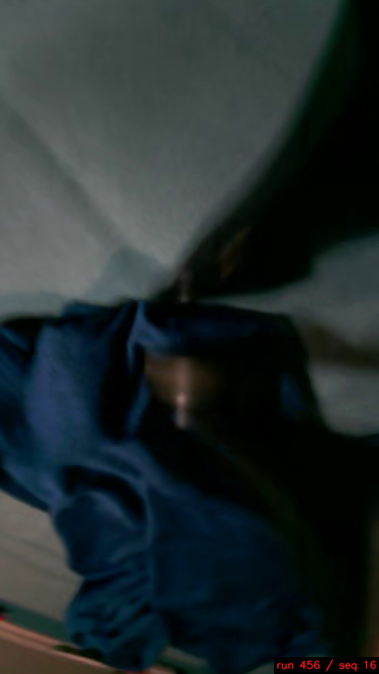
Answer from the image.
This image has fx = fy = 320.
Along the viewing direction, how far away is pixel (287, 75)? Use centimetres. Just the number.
8.0
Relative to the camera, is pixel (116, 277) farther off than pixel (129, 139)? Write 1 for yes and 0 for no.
1
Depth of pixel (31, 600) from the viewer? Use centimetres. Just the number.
32.3
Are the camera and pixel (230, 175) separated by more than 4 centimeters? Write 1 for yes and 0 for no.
1
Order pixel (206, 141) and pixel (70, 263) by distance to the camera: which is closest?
pixel (206, 141)
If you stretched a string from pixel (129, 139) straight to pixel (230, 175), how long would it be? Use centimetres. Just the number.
3.1
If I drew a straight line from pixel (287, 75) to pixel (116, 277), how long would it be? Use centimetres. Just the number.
7.5
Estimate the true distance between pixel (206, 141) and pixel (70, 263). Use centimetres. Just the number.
5.9
